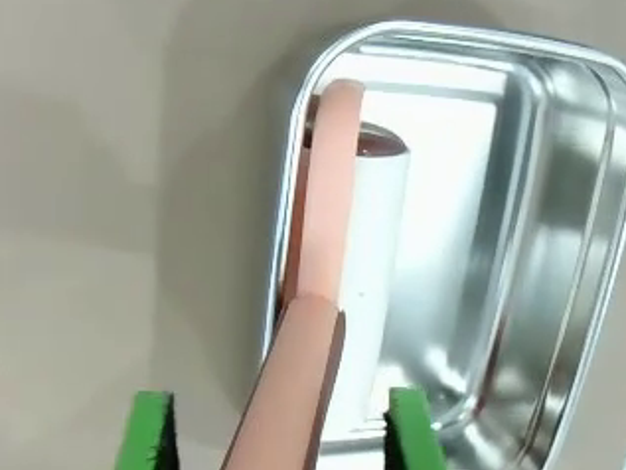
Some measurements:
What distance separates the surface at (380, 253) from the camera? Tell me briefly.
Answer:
Roughly 22.0 centimeters.
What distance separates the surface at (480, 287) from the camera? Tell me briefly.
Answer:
Roughly 29.6 centimeters.
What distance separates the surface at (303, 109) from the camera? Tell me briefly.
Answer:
Roughly 18.9 centimeters.
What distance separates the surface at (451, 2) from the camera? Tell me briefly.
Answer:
Roughly 25.0 centimeters.
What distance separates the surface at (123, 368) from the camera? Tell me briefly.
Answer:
Roughly 26.2 centimeters.
